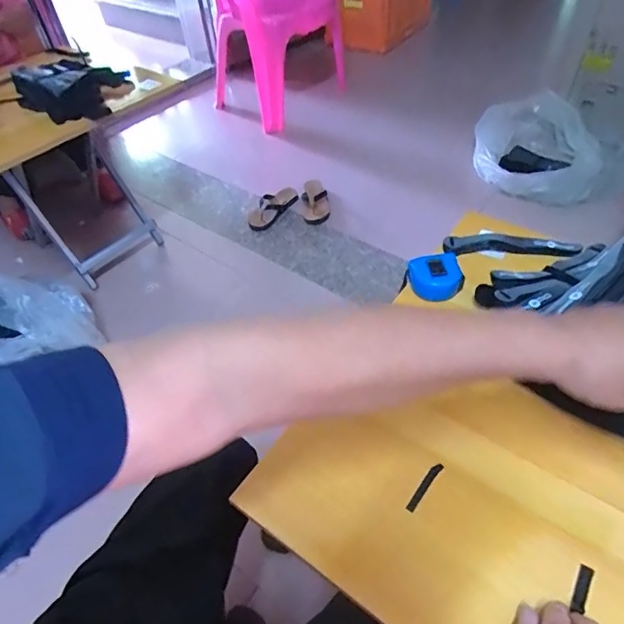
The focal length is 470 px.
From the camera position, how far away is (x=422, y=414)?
0.53 metres

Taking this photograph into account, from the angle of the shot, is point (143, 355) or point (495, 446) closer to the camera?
point (143, 355)

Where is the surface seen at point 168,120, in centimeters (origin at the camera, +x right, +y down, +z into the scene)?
(-76.7, -102.3, 250.1)

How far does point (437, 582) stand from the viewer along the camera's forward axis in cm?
43.2

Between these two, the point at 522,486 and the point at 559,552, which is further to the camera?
the point at 522,486

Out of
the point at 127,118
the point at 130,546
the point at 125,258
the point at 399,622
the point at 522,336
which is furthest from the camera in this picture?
the point at 127,118

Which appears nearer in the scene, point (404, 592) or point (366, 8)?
point (404, 592)

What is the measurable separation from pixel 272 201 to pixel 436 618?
1.44 m

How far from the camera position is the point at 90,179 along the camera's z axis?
1.79 metres

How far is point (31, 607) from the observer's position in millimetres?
480

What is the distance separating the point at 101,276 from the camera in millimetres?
1503

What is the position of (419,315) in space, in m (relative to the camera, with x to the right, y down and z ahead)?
(0.070, 0.002, 0.303)

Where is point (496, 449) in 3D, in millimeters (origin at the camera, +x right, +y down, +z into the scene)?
(198, 148, 503)

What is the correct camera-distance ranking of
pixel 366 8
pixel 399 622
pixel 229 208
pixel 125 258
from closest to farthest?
pixel 399 622 < pixel 125 258 < pixel 229 208 < pixel 366 8

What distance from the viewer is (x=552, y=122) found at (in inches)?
71.45

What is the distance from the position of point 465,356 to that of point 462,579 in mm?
256

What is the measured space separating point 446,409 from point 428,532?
13.2 cm

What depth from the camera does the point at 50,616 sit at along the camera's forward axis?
18.65 inches

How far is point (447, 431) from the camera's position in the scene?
1.687 feet

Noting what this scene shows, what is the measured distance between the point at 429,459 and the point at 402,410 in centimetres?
5.9

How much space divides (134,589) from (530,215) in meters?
1.61

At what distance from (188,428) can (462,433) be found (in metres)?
0.35

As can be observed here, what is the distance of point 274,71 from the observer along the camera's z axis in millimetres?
1983
